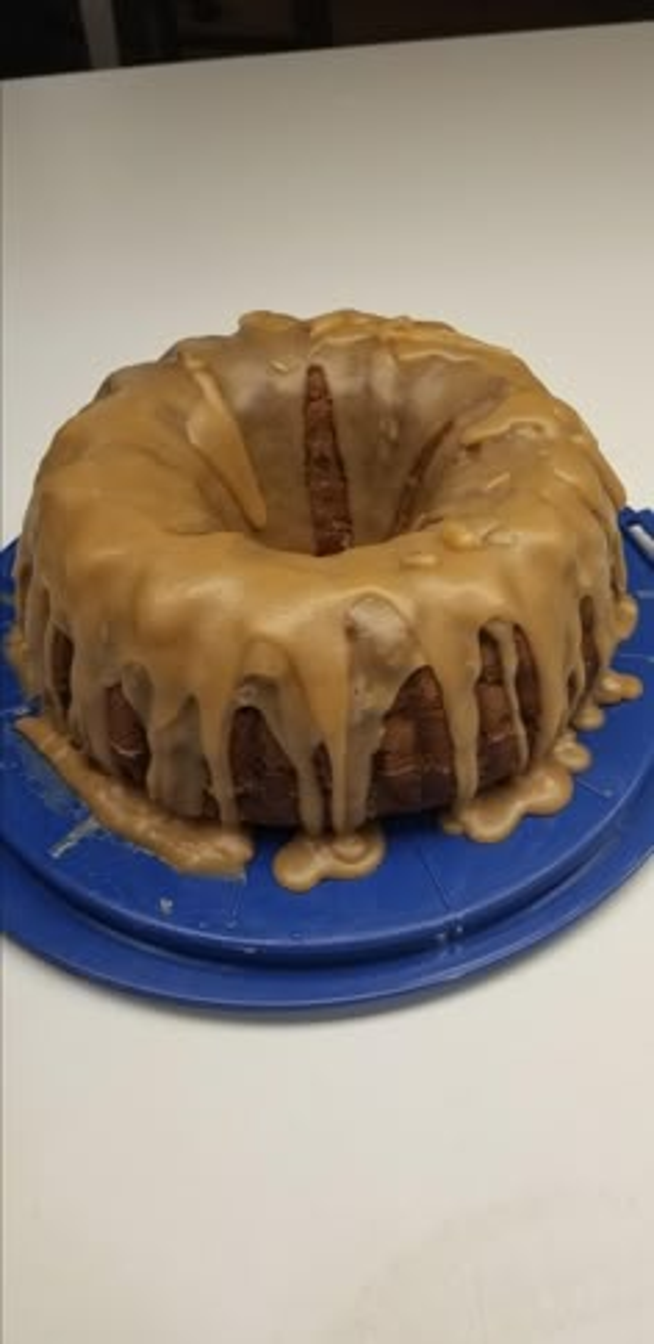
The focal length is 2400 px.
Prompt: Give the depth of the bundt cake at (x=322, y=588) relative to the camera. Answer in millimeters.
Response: The bundt cake at (x=322, y=588) sits about 952 mm away.

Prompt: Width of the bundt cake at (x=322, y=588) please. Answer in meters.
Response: roughly 0.25 m

